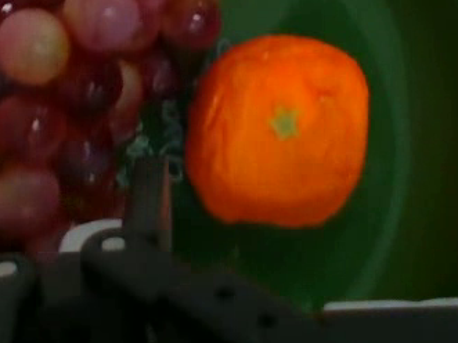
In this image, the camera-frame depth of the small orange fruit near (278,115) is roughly 24.7 cm.
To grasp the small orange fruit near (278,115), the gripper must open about 5.6 cm.
